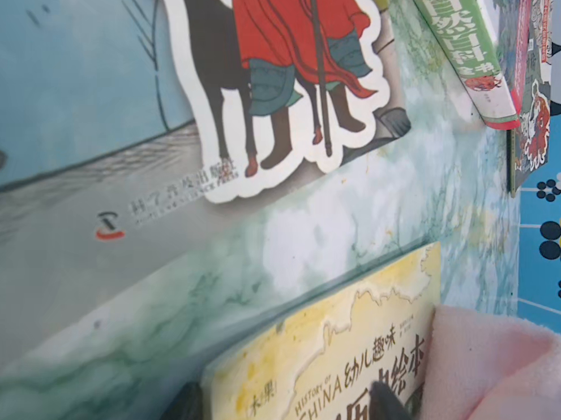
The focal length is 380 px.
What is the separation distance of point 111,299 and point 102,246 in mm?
11

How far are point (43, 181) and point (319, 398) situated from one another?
0.114m

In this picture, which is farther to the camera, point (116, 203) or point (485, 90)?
point (485, 90)

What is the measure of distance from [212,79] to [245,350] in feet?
0.226

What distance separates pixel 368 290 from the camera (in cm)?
16.6

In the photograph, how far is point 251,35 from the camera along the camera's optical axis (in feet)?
0.335

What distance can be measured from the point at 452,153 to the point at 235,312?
0.222m

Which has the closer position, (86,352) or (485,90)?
(86,352)

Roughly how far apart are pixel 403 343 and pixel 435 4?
16.7 cm

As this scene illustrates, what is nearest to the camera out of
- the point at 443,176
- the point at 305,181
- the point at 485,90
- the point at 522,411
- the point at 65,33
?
the point at 65,33

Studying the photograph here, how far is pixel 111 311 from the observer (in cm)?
7.7

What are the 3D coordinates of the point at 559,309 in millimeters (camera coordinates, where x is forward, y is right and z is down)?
(604, 434, 144)

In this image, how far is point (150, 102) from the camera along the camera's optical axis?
3.18 inches

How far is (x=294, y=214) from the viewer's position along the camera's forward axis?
0.125m

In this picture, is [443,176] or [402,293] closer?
[402,293]

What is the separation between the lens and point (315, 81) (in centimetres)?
12.7

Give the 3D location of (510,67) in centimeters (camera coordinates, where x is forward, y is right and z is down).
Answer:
(27.7, 17.0, -9.9)

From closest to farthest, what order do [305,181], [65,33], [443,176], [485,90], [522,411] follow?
[65,33], [305,181], [522,411], [443,176], [485,90]

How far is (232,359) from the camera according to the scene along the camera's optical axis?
10.4 centimetres

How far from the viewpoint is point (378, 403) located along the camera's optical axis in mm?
88

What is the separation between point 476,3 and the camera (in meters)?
0.194

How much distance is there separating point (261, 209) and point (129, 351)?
4.9 centimetres

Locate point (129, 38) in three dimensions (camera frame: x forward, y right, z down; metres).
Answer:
(0.076, -0.031, -0.033)
